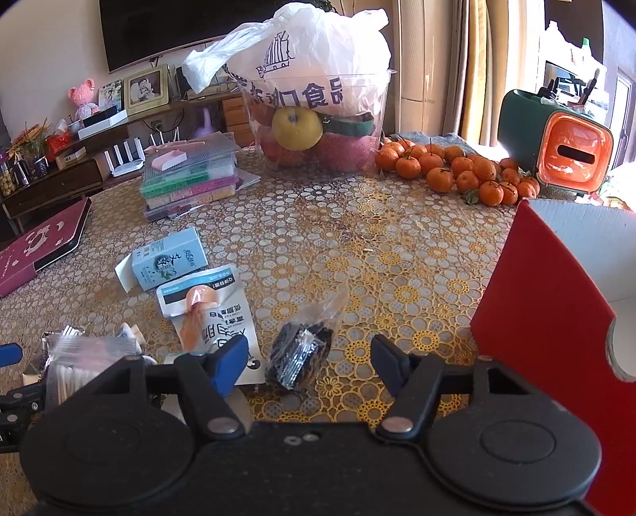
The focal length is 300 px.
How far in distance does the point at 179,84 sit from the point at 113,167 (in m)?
0.655

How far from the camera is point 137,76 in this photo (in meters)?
1.306

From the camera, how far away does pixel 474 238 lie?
27.8 centimetres

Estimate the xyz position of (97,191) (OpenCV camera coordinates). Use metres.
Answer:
(-1.378, -0.510, 1.487)

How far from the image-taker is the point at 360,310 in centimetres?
22.2

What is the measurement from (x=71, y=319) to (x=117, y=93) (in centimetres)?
190.9

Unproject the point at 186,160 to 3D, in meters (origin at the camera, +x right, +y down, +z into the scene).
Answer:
(-0.172, -0.153, 0.361)

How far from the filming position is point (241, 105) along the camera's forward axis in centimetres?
126.6

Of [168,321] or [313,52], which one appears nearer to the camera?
[168,321]

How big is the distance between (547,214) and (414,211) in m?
0.193

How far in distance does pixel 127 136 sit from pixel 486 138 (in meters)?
2.008

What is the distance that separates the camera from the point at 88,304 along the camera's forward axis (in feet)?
0.798

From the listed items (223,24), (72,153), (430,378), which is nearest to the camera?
(430,378)

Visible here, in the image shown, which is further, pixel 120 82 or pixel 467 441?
pixel 120 82

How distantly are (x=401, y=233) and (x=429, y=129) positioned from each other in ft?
4.499

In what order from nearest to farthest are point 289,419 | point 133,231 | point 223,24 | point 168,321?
1. point 289,419
2. point 168,321
3. point 133,231
4. point 223,24

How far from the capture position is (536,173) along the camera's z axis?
329 millimetres

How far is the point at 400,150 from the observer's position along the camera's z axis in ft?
1.320

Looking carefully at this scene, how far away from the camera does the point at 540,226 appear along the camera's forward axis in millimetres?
115

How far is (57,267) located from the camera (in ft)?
0.980

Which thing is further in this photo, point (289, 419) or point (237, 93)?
point (237, 93)

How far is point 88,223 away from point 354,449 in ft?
1.662

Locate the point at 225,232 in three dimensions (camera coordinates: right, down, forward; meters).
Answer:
(-0.094, -0.042, 0.313)
